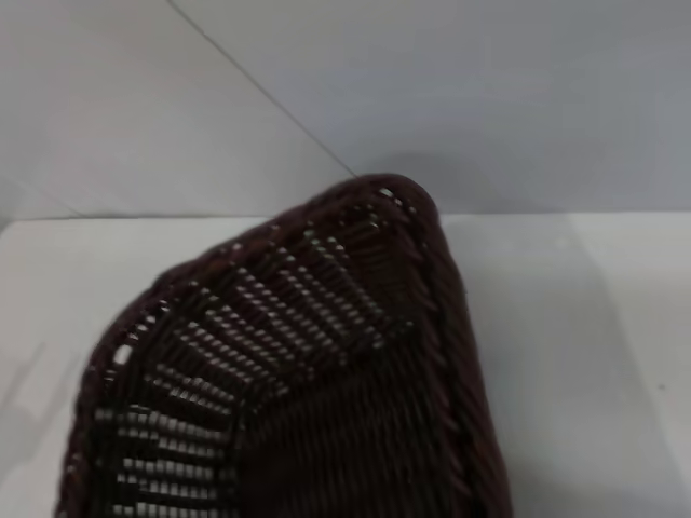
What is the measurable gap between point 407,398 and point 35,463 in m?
0.325

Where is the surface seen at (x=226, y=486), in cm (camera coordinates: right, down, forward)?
(-6.8, 12.2, 35.5)

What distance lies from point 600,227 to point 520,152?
0.191 ft

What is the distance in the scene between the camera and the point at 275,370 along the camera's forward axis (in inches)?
14.83

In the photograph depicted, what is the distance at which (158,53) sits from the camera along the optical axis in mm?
314

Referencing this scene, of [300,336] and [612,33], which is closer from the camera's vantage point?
[612,33]

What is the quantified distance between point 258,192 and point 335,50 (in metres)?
0.179

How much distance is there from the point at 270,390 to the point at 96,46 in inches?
8.02

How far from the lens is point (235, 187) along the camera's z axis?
0.438 meters

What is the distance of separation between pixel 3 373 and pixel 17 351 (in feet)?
0.074

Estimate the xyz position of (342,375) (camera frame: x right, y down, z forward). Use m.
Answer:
(-0.005, 0.062, 0.352)

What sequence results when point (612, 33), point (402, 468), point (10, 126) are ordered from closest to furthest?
point (612, 33) → point (402, 468) → point (10, 126)

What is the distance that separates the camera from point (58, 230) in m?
0.676

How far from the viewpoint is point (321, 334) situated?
0.361 metres

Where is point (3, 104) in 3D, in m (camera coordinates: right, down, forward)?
(-0.232, -0.104, 0.438)

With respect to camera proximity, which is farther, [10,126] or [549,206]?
[10,126]

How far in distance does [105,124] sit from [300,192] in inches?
5.10

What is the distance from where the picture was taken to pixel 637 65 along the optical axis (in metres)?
0.224

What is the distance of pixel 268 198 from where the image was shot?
435 millimetres

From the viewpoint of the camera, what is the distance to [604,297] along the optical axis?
29.5 cm

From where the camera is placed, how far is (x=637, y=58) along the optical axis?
0.726ft

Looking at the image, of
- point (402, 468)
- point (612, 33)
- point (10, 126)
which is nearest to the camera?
point (612, 33)

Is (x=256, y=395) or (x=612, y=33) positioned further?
(x=256, y=395)
